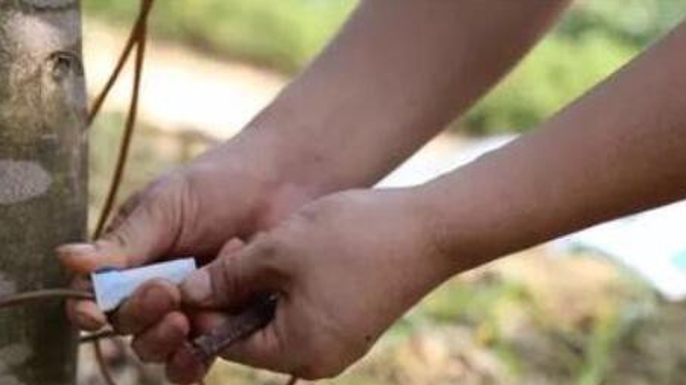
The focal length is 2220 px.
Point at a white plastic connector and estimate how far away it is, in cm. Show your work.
Position in the image: (134, 277)
Opposite edges: (93, 289), (195, 262)
Apparent size = √((195 - 93)² + (289 - 262)²) = 106 px
Real size ≈ 5.0 cm
Depth = focal length · real size / apparent size = 2220 · 5.0 / 106 = 104.7 cm
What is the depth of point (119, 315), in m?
1.044
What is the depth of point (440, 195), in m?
1.039
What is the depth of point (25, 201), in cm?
107.7
